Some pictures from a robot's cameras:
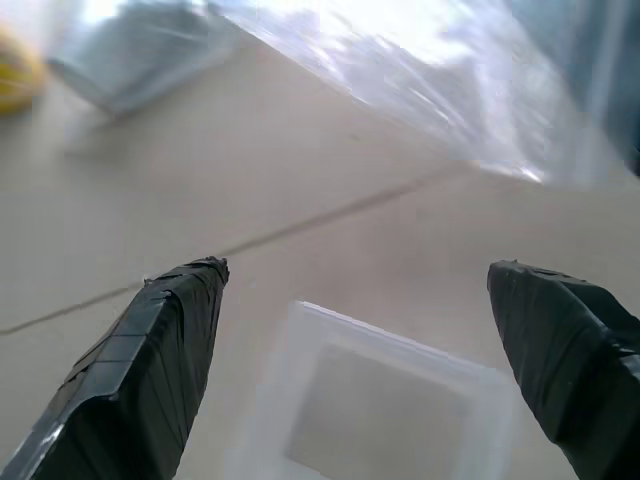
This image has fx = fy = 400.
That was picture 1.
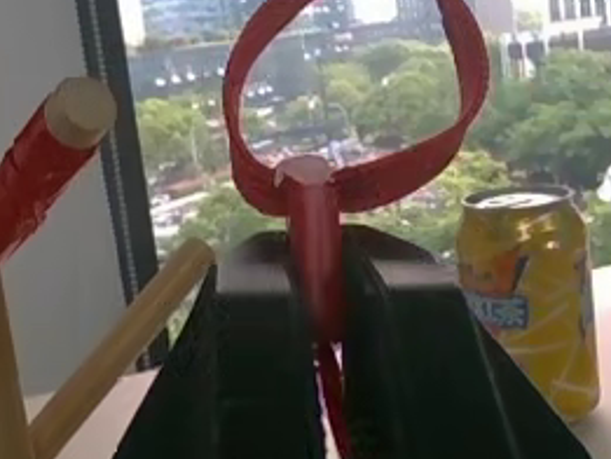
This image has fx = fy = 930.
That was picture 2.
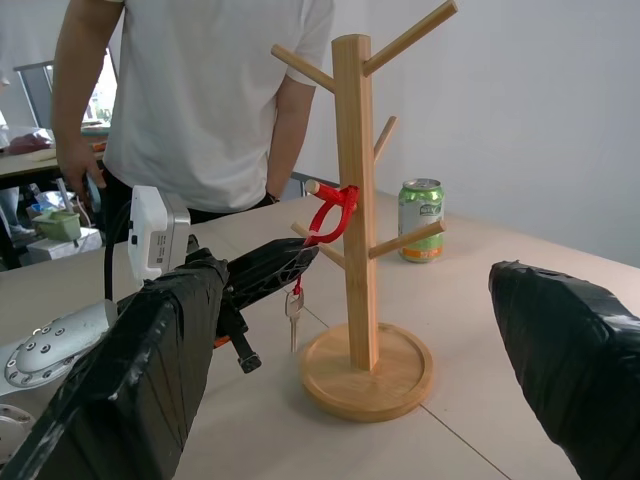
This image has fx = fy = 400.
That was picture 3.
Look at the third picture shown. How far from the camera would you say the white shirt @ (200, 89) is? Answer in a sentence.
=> The photo places the white shirt @ (200, 89) at a depth of 72.0 centimetres.
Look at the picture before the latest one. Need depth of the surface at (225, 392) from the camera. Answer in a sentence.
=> Along the camera's viewing axis, the surface at (225, 392) is 6.9 centimetres out.
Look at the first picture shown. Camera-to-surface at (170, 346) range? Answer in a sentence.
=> The distance between the lens and the surface at (170, 346) is 6.6 centimetres.
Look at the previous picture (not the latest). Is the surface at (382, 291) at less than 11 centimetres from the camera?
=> Yes.
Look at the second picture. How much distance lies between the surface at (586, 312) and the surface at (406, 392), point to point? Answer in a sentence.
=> The distance from the surface at (586, 312) to the surface at (406, 392) is 37.6 centimetres.
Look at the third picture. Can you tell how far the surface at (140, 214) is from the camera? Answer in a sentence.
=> The estimated depth of the surface at (140, 214) from the camera is 21.5 centimetres.
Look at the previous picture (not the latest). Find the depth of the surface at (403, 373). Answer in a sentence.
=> From where the picture was taken, the surface at (403, 373) is about 7.1 centimetres away.
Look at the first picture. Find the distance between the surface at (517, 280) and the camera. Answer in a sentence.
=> The surface at (517, 280) lies at roughly 8.8 centimetres from the camera.
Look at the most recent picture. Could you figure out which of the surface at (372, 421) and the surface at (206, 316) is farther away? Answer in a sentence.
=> As for the surface at (372, 421) and the surface at (206, 316), the farther away is the surface at (372, 421).
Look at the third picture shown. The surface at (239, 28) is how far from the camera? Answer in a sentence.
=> The surface at (239, 28) lies at roughly 68.3 centimetres from the camera.
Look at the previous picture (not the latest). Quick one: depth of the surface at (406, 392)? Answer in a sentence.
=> The surface at (406, 392) is at a depth of 6.9 centimetres.
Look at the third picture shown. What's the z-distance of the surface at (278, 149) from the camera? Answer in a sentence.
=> The estimated depth of the surface at (278, 149) from the camera is 90.5 centimetres.
